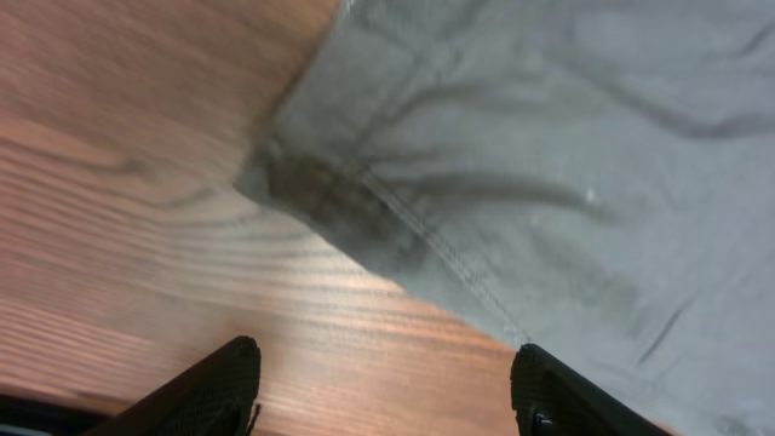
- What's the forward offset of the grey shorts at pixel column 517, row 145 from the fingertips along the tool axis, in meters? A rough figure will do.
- 0.13 m
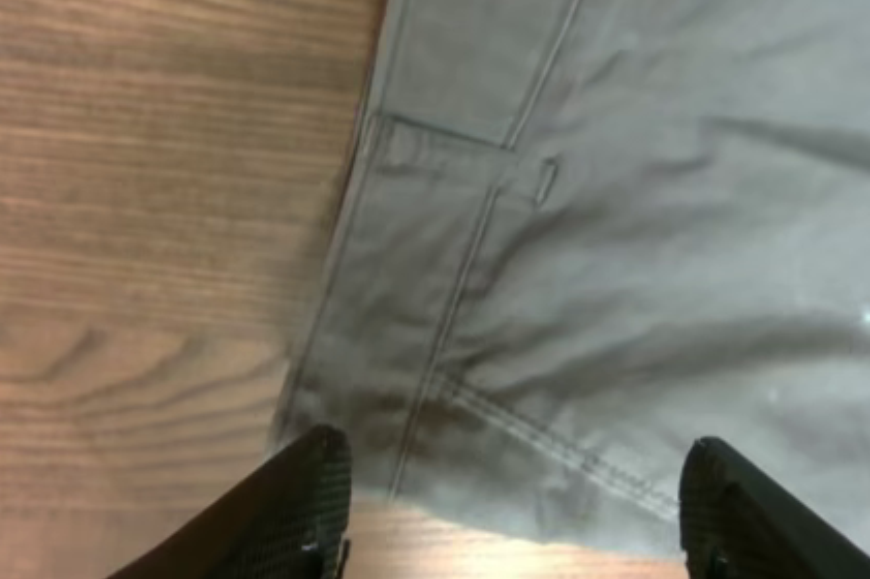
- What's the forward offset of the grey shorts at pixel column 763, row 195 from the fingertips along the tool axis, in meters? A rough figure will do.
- 0.11 m
